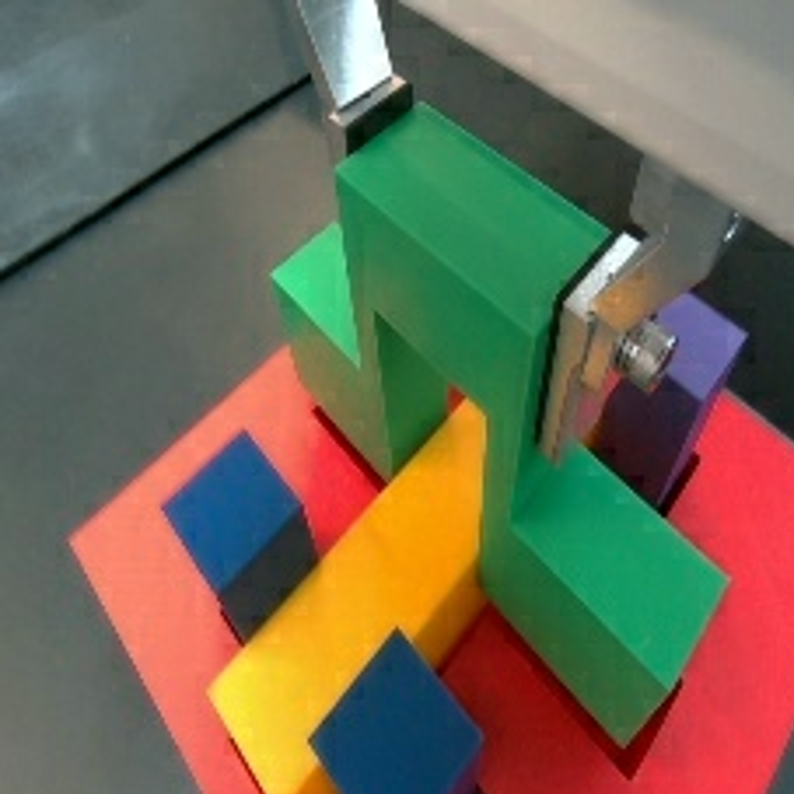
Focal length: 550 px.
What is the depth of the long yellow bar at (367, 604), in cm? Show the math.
Real span: about 4.8 cm
Endpoints: (318, 568), (441, 660)
Span in pixels = sqrt((441 - 318)^2 + (660 - 568)^2) = 154 px
Depth = focal length * real span / span in pixels = 550 * 4.8 / 154 = 17.1 cm
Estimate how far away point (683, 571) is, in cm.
14.8
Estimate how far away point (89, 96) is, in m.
0.374
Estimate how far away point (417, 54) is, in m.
0.468
